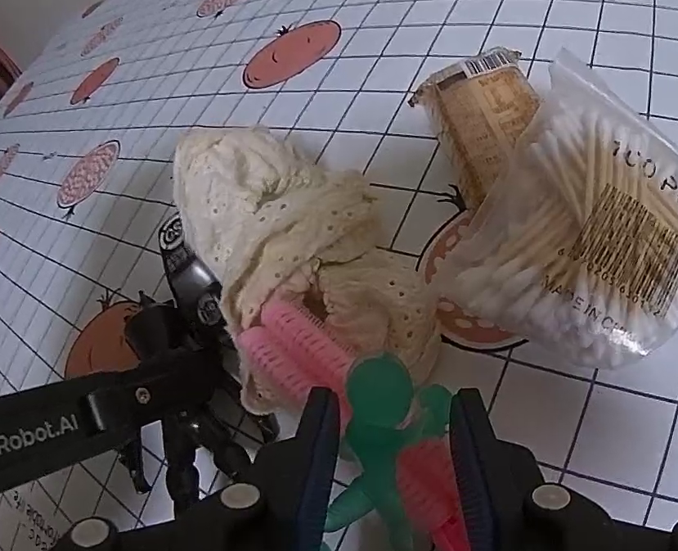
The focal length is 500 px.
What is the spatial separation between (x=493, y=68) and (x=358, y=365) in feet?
0.455

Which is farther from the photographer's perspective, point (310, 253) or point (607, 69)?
point (607, 69)

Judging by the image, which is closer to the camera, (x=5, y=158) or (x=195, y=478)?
(x=195, y=478)

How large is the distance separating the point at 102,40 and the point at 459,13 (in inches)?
19.55

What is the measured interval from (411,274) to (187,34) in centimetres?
36.3

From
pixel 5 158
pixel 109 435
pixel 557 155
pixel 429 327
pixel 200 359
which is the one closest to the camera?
pixel 109 435

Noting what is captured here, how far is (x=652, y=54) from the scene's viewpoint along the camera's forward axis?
0.185 metres

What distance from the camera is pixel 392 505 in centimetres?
11.3

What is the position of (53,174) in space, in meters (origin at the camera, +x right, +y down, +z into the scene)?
(-0.255, -0.087, 0.390)

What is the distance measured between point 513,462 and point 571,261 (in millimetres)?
63

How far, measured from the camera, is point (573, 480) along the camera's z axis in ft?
0.418

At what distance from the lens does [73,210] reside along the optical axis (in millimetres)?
335

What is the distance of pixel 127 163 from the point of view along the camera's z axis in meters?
0.329

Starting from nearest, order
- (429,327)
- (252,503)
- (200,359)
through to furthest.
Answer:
(252,503) → (429,327) → (200,359)

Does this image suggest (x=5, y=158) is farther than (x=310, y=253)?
Yes

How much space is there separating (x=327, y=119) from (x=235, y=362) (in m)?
0.134

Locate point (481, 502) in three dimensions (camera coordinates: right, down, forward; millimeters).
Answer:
(24, 40, 79)

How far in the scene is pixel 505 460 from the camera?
0.284ft

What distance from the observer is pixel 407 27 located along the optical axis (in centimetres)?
26.7

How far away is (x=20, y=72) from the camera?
1351mm

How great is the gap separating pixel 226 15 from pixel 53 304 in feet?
0.907

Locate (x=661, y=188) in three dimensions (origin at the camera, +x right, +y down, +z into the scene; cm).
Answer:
(9.2, -2.5, 12.1)

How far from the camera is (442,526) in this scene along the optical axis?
115mm
